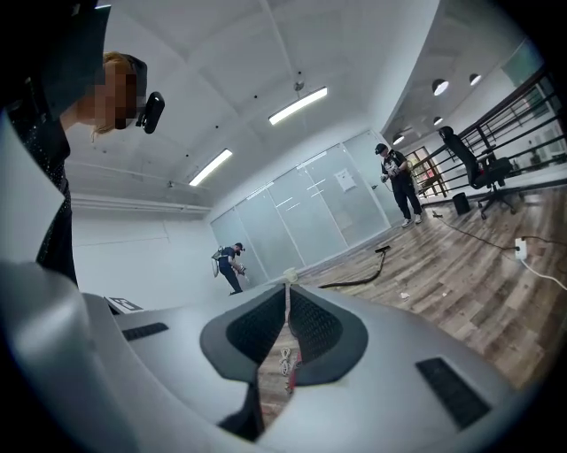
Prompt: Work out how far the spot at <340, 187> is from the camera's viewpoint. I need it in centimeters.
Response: About 300.4 cm.

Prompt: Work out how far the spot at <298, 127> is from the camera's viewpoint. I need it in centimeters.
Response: About 321.7 cm.

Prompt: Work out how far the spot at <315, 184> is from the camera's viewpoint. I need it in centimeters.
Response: About 316.3 cm.

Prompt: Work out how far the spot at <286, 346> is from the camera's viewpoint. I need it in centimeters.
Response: About 97.7 cm.

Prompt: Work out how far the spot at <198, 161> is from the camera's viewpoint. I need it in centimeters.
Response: About 313.3 cm.

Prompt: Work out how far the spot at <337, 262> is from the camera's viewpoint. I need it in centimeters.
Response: About 263.0 cm.

